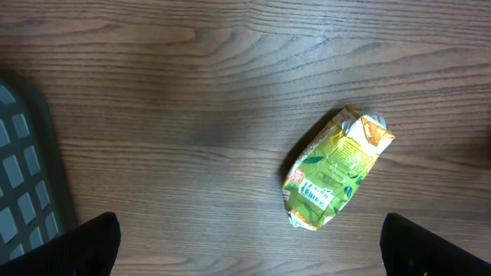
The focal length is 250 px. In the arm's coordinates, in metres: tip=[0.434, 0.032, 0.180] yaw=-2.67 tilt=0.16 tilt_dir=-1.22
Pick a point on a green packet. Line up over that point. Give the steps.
Green packet: at (333, 165)
Going straight down, the gripper lands at: (243, 118)
Offset right in the picture ≈ 0.089 m
Offset up in the picture ≈ -0.036 m
Picture right, in the arm's axes = (cos(yaw), sin(yaw)) = (cos(-2.67), sin(-2.67)) = (-0.891, -0.454)
Picture up, in the arm's axes = (-sin(yaw), cos(yaw)) = (0.454, -0.891)
Move = offset right × picture right + offset up × picture up = 0.089 × (-0.891, -0.454) + (-0.036) × (0.454, -0.891) = (-0.096, -0.008) m
Goal = tip + move = (0.434, 0.032) + (-0.096, -0.008) = (0.338, 0.024) m
Length of the move = √((-0.096)² + (-0.008)²) = 0.096 m
Lined up already (within 0.02 m)? 0.096 ≥ 0.02, so no
